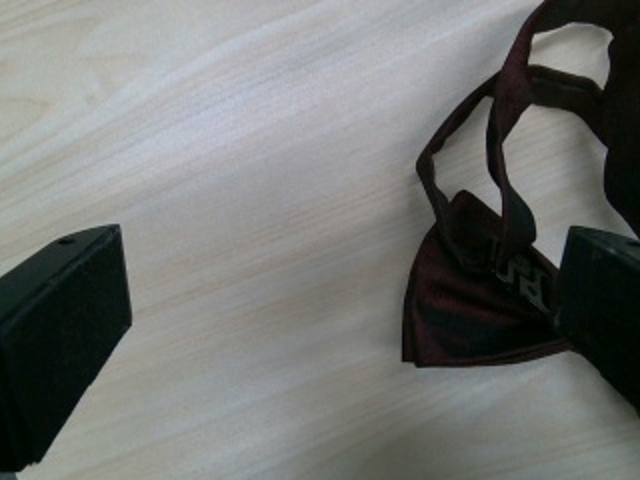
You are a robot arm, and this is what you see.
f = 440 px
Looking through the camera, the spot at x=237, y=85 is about 15.4 cm away.
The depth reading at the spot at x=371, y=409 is 14.7 cm.
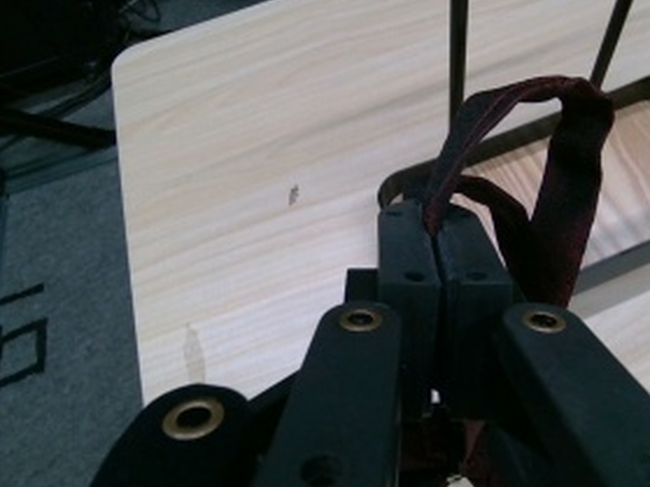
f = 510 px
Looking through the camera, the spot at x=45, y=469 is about 93.9 cm away.
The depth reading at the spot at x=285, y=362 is 27.4 cm.
